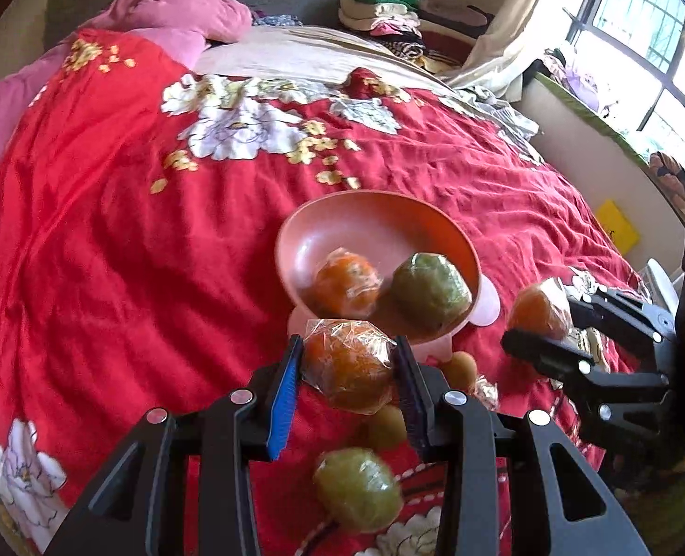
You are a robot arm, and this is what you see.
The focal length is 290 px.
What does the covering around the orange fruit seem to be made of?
It looks like thin, clear, crinkly plastic film.
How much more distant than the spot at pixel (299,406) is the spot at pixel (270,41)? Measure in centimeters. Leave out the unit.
58.7
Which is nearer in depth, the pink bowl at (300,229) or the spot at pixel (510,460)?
spot at pixel (510,460)
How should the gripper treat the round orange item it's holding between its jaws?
Hold it gently but securely, since squeezing hard could bruise it and its slick wrapping could let it slip.
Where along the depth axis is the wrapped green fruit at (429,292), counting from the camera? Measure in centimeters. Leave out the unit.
17.5
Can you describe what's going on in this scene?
A black gripper is holding a wrapped orange fruit over a bed covered with a red, floral-patterned cloth. Near it are a bowl with more fruit inside and several loose round fruits, while a second black gripper at the right holds another wrapped orange item. Folded fabrics and a bright window are visible in the background.
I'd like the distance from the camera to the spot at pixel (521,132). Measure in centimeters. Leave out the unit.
112.2
